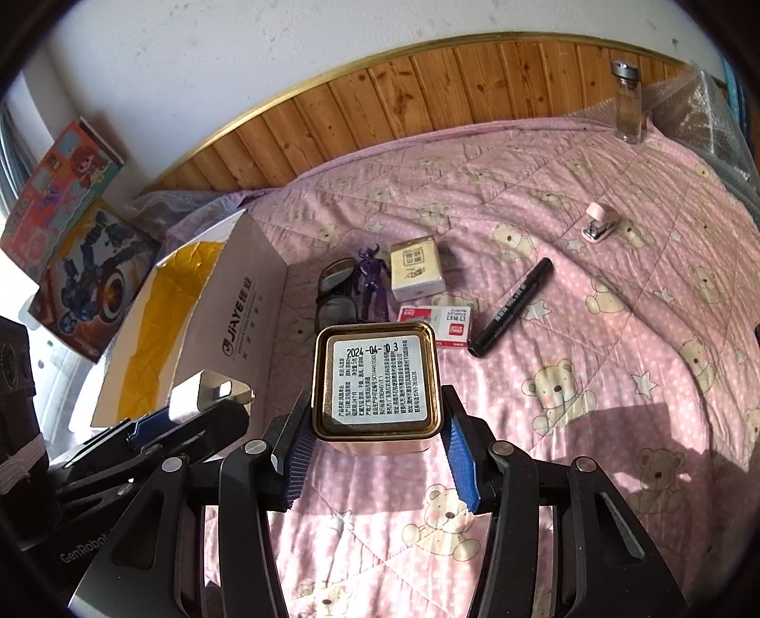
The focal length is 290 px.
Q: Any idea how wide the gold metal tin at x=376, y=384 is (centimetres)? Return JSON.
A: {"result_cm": 4.7}
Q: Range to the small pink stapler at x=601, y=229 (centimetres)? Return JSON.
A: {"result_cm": 26.2}
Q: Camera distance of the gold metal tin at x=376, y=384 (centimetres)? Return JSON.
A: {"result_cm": 10.3}
